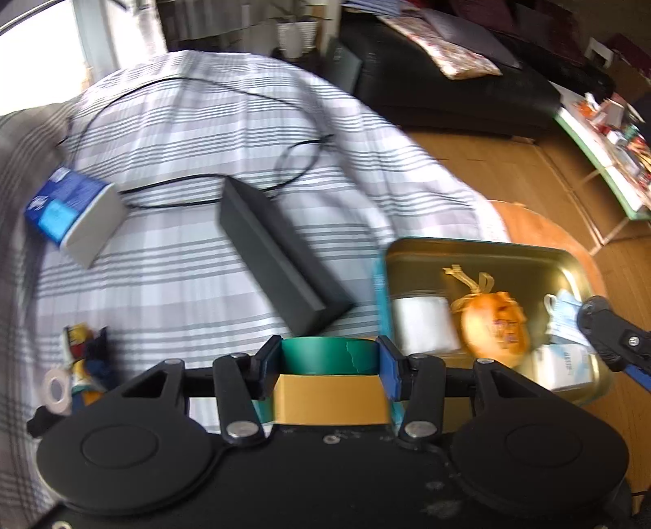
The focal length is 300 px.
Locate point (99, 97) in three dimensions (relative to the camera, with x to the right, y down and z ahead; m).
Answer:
(-0.483, -0.351, 0.406)

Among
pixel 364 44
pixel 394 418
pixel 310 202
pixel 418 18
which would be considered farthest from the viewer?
pixel 418 18

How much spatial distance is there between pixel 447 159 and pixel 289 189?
2.885 ft

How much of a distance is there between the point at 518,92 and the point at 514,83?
4.6 centimetres

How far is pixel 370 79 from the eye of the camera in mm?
815

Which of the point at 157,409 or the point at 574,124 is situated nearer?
the point at 157,409

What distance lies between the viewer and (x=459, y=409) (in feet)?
0.79

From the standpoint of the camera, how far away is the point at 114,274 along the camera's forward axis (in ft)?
0.90

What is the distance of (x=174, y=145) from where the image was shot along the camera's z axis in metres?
0.38

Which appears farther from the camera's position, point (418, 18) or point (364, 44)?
point (418, 18)

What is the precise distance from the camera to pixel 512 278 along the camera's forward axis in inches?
12.72

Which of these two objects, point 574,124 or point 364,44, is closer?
point 364,44

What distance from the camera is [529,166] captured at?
1.09 m

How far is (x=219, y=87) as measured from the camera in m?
0.46

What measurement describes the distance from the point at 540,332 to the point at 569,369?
61 millimetres

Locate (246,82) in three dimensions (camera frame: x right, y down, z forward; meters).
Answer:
(-0.167, -0.353, 0.482)

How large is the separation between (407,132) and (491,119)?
381 mm

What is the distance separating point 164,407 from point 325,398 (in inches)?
6.42

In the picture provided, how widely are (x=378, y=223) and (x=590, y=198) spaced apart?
55.26 inches

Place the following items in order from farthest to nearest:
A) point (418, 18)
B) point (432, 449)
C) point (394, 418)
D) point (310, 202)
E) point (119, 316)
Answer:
1. point (418, 18)
2. point (310, 202)
3. point (119, 316)
4. point (394, 418)
5. point (432, 449)

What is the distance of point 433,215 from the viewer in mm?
391

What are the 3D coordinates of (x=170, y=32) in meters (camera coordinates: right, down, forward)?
(-0.449, -0.647, 0.551)

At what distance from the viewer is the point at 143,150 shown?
1.207 feet
